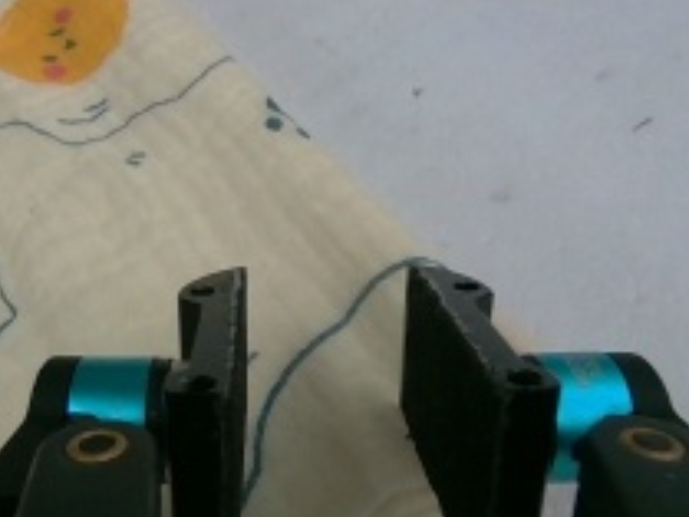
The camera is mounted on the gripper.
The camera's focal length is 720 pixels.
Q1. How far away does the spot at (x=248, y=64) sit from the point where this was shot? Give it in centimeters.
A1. 16.6 centimeters.

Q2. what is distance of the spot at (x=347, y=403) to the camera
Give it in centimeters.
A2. 11.5 centimeters.

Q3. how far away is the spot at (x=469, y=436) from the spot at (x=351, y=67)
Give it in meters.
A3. 0.105 meters.

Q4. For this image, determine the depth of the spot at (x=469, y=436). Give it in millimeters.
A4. 78 millimeters.

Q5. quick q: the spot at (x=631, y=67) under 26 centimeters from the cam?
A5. Yep.

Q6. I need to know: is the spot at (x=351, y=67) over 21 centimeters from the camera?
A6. Nope.

